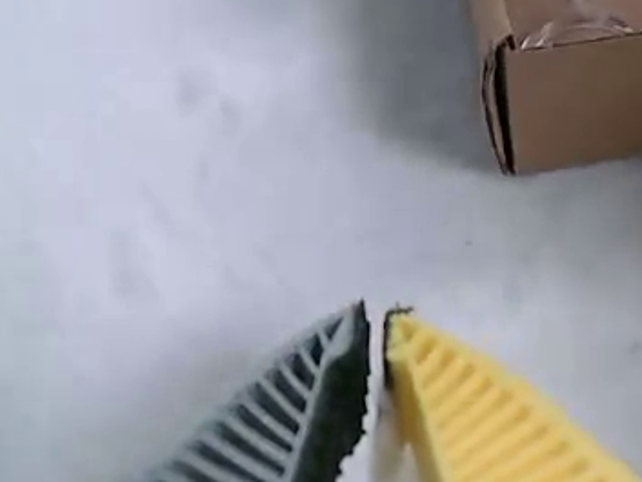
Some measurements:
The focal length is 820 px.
How far off is the surface at (300, 230) from whoever took this picture?
0.212m.
Can you tell if the surface at (639, 262) is closer to the camera than the surface at (379, 42)? Reply YES or NO.
YES.
Tell me how far into the scene the surface at (40, 171) sits, measured from the camera.
0.236m.
Roughly how far is the surface at (362, 341) from the surface at (437, 313) in the actual scene?
0.073m.
how far apart the surface at (379, 42) and the surface at (639, 262)
0.093m.
Straight-line distance, the surface at (300, 230) to the surface at (40, 171)?
0.077m.
Camera distance of the surface at (437, 313)?
0.194m.
